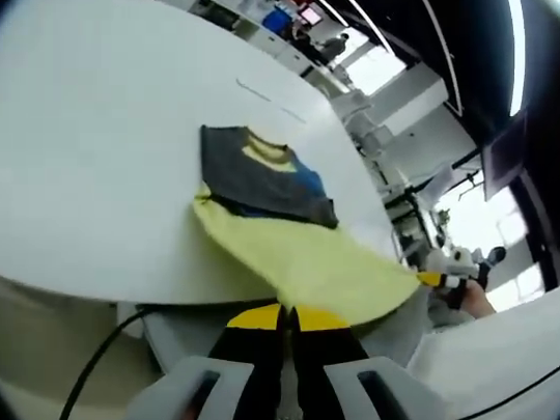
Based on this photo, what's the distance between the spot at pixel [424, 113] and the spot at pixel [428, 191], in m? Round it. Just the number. 4.06
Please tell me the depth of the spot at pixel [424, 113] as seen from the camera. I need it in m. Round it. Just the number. 3.62
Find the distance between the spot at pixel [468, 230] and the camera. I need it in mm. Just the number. 3006
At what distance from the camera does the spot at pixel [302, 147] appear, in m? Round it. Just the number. 0.61
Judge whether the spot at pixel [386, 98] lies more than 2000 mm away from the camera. yes
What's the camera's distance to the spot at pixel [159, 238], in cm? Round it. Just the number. 23
